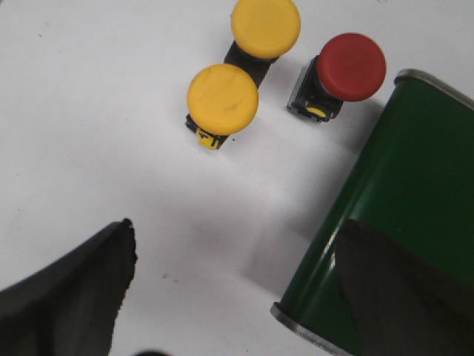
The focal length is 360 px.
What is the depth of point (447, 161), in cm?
20.6
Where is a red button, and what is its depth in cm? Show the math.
Location: (351, 67)
Opposite edges: (321, 51), (382, 82)
Apparent size = √((382 − 321)² + (82 − 51)²) = 68 px
True size ≈ 3.8 cm
Distance = focal length × true size / apparent size = 360 × 3.8 / 68 = 20.1 cm
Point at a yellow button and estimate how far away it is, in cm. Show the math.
Location: (223, 93)
Opposite edges: (187, 99), (258, 99)
Apparent size = 258 − 187 = 71 px
True size ≈ 3.7 cm
Distance = focal length × true size / apparent size = 360 × 3.7 / 71 = 18.8 cm
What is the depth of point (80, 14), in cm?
26.1
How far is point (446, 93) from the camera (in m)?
0.208
